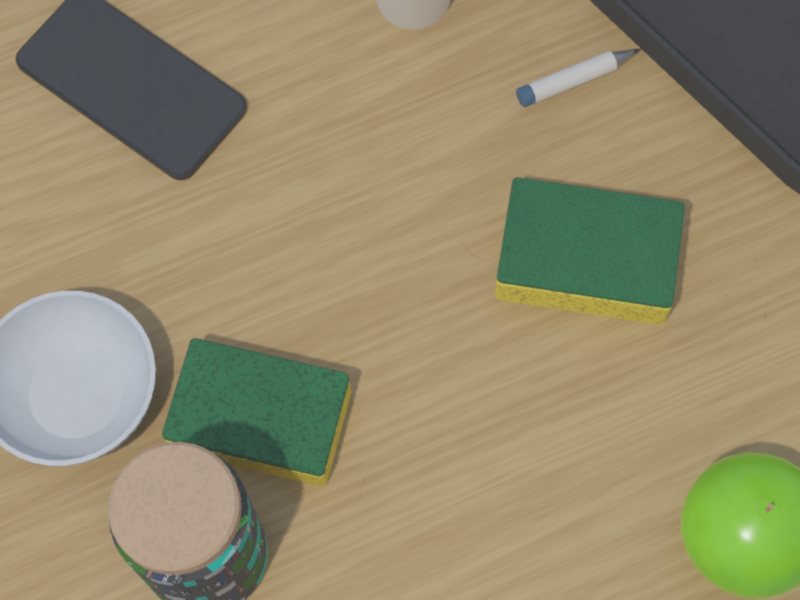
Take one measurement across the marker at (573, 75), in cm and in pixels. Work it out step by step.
Actual span ≈ 9.0 cm
Opposite edges: (518, 98), (639, 49)
Span in pixels = √((639 − 518)² + (98 − 49)²) = 131 px
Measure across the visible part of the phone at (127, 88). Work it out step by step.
Actual span ≈ 7.3 cm
Opposite edges: (100, 127), (162, 40)
Span in pixels = √((162 − 100)² + (127 − 40)²) = 107 px
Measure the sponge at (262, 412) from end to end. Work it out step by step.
Actual span ≈ 10.2 cm
Opposite edges: (175, 391), (340, 431)
Span in pixels = √((340 − 175)² + (431 − 391)²) = 170 px
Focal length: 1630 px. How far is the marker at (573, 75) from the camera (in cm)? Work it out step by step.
Depth = focal length × actual span ÷ span in pixels = 1630 × 9.0 ÷ 131 = 112.0 cm
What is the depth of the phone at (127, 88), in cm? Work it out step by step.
Depth = focal length × actual span ÷ span in pixels = 1630 × 7.3 ÷ 107 = 111.2 cm
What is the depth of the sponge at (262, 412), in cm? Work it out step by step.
Depth = focal length × actual span ÷ span in pixels = 1630 × 10.2 ÷ 170 = 97.8 cm
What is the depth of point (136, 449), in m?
0.999
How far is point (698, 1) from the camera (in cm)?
109.5
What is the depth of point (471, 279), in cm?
103.3
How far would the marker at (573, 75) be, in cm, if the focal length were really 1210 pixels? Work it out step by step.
Depth = focal length × actual span ÷ span in pixels = 1210 × 9.0 ÷ 131 = 83.1 cm
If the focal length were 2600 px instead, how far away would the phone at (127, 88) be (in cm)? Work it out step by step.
Depth = focal length × actual span ÷ span in pixels = 2600 × 7.3 ÷ 107 = 177.4 cm
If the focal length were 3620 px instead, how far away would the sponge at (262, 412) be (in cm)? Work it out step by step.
Depth = focal length × actual span ÷ span in pixels = 3620 × 10.2 ÷ 170 = 217.2 cm
